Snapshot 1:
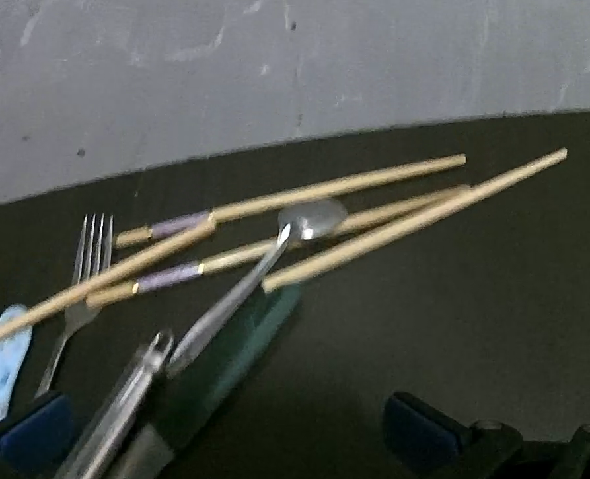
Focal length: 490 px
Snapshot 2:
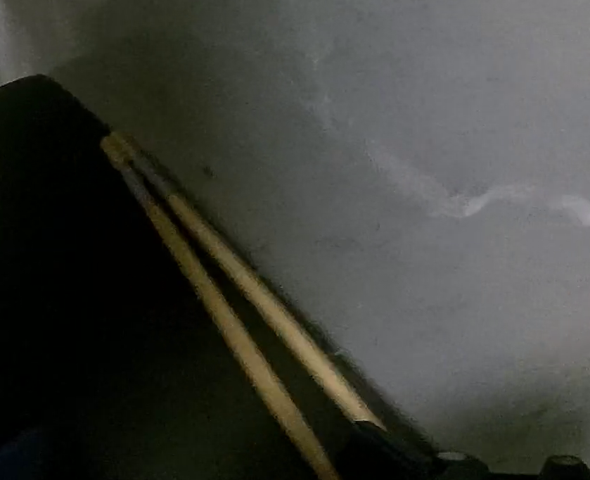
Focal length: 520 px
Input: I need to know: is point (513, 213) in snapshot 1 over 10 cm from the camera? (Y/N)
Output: Y
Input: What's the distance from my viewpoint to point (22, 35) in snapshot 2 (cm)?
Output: 31.4
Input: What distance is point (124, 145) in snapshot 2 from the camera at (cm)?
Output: 25.1
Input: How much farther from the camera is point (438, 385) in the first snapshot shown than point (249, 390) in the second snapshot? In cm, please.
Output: 4.2
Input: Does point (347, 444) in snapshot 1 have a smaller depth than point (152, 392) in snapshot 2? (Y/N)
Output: N
